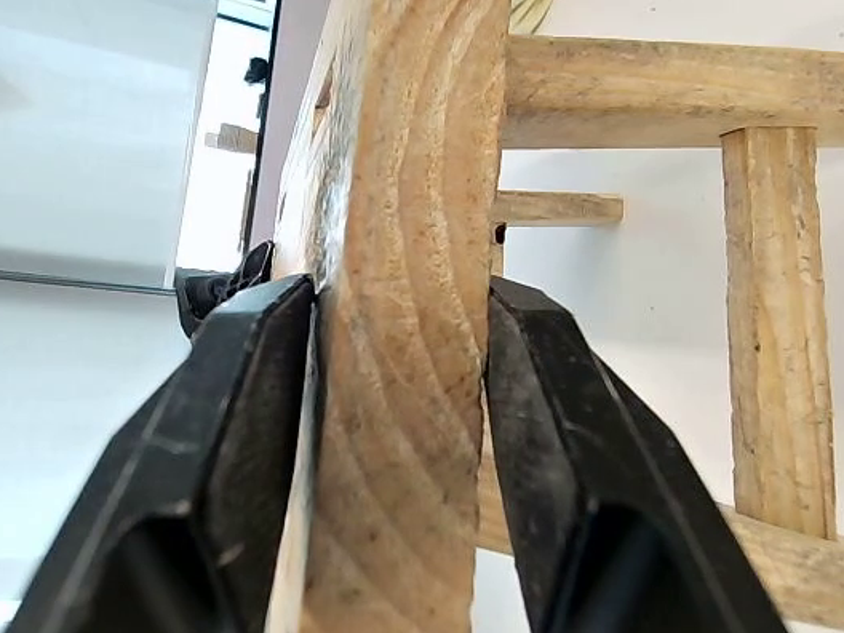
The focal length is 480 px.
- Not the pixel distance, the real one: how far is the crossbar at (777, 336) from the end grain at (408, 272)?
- Straight line: 3.6 in.
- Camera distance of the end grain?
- Estimated at 3.2 in.
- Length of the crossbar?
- Best guess, 3.6 in.
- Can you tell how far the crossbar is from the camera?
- 4.3 in or so.
